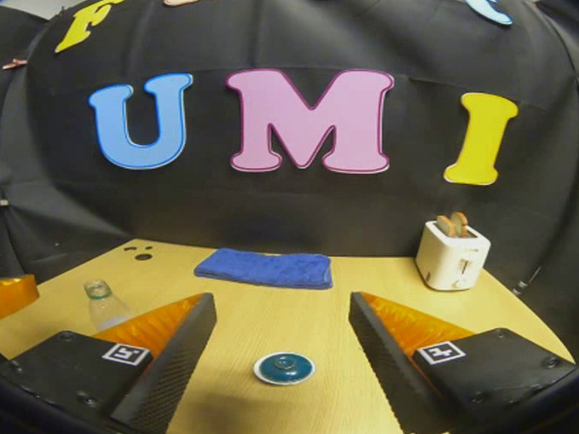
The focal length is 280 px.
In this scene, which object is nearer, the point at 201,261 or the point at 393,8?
the point at 393,8

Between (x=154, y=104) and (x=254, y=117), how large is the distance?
0.975 ft

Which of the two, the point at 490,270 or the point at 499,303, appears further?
the point at 490,270

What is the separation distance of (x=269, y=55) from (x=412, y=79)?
363 millimetres

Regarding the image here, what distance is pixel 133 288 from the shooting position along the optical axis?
0.57 m

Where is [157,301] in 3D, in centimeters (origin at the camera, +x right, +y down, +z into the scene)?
(-29.4, 22.0, 53.5)

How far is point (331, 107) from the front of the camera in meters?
0.60

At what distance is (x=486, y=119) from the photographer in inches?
20.70

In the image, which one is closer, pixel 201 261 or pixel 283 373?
pixel 283 373

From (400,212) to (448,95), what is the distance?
0.38 meters

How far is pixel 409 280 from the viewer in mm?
660

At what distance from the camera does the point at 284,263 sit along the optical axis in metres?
0.72

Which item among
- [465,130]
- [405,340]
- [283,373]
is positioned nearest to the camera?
[405,340]

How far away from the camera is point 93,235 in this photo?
0.80 meters

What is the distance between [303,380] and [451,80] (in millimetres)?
788

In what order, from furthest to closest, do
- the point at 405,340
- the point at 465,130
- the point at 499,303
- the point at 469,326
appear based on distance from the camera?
the point at 465,130 → the point at 499,303 → the point at 469,326 → the point at 405,340

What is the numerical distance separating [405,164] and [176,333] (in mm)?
662

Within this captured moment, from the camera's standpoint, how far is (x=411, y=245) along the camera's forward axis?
0.75 m

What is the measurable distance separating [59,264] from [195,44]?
2.808ft

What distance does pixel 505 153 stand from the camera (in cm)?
54.7

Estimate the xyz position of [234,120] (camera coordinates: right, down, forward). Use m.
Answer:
(-0.139, -0.273, 0.633)

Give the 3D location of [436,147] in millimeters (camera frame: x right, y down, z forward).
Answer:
(370, -190, 593)

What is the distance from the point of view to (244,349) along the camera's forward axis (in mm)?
423
